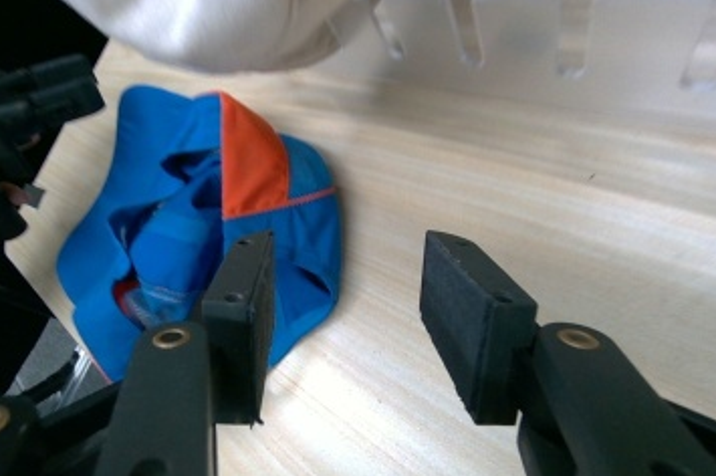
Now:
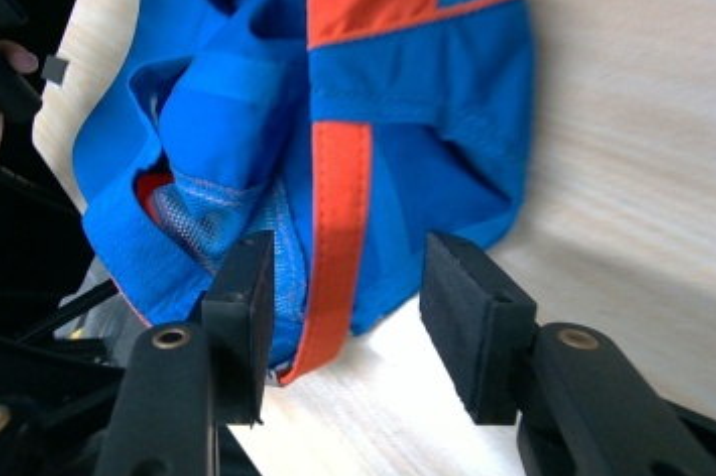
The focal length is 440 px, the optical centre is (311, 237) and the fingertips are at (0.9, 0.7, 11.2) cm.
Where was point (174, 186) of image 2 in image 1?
[140, 290]
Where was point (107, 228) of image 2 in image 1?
[92, 320]
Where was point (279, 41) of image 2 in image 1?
[208, 209]
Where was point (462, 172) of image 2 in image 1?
[307, 280]
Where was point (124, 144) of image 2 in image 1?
[101, 260]
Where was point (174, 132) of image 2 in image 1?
[142, 256]
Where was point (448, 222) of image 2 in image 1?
[301, 308]
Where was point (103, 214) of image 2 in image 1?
[89, 310]
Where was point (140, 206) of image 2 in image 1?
[116, 304]
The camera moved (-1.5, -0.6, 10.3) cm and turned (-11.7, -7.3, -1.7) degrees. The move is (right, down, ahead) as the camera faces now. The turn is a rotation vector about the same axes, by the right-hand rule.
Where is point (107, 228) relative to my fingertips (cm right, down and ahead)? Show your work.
Same point in image 1: (92, 320)
Lens distortion: small
Corrected for the turn = (92, 320) rotated by (11.7, 7.3, 1.7) degrees = (160, 222)
Parallax in x = 160 - 107 = 53 px
Pixels from centre = 160 - 311 = -151 px
Depth = (focal length × move right - pixels from centre × move ahead) / parallax = (440 × (-1.5) - (-151) × 10.3) / 53 = (-660 - (-1555.3)) / 53 = 895.3 / 53 = 16.9 cm
Right of the camera = (x - centre x) × depth / focal length = (107 - 311) × 16.9 / 440 = -7.8 cm
Down from the camera = (y - centre y) × depth / focal length = (228 - 237) × 16.9 / 440 = -0.3 cm
Offset = (right, down, depth) - fingertips = (-7.8, -0.3, 16.9) - (0.9, 0.7, 11.2) = (-8.7, -1.0, 5.7) cm
Between the fingers? no
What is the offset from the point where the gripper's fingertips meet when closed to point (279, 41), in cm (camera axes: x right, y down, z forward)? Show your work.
Same point in image 1: (208, 209)
Lens distortion: small
Corrected for the turn = (208, 209) rotated by (11.7, 7.3, 1.7) degrees = (266, 116)
Parallax in y = 116 - 41 = 75 px
Pixels from centre = 116 - 237 = -121 px
Depth = (focal length × move down - pixels from centre × move ahead) / parallax = (440 × (-0.6) - (-121) × 10.3) / 75 = (-264 - (-1246.3)) / 75 = 982.3 / 75 = 13.1 cm
Right of the camera = (x - centre x) × depth / focal length = (279 - 311) × 13.1 / 440 = -1.0 cm
Down from the camera = (y - centre y) × depth / focal length = (41 - 237) × 13.1 / 440 = -5.8 cm
Offset = (right, down, depth) - fingertips = (-1.0, -5.8, 13.1) - (0.9, 0.7, 11.2) = (-1.9, -6.5, 1.9) cm
Between the fingers? no
